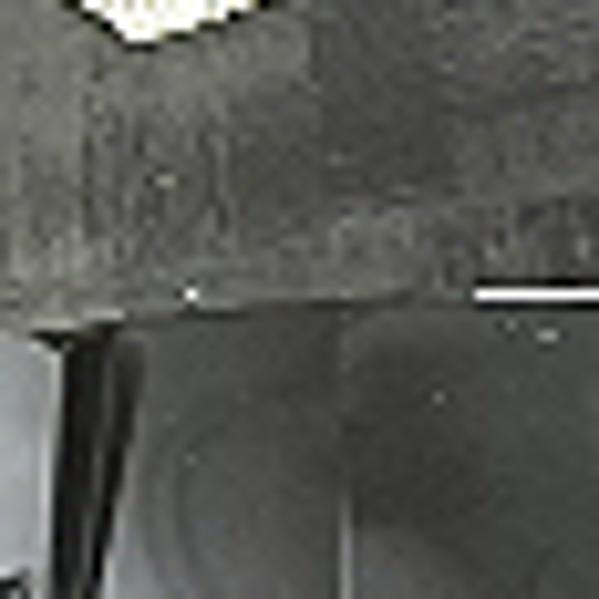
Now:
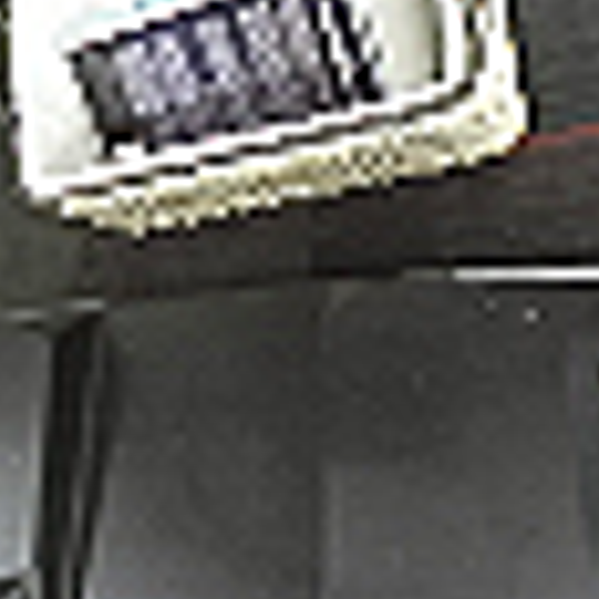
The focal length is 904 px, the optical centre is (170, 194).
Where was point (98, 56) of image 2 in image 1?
out of view
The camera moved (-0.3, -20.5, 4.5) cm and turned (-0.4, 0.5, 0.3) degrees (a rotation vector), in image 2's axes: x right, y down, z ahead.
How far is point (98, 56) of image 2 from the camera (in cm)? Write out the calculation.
Match in image 1: out of view, so can't triangulate
Depth by eye ≈ 78.5 cm
